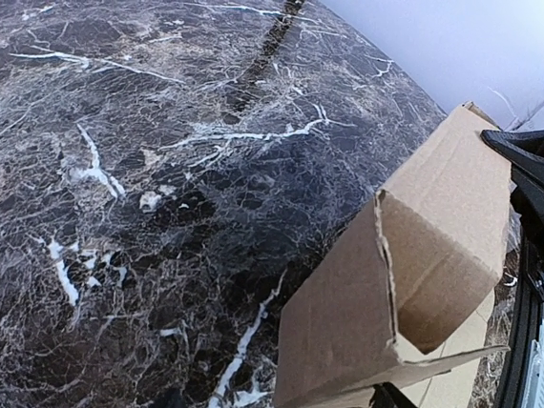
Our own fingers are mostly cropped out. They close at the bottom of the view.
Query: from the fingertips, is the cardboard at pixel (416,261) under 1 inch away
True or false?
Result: false
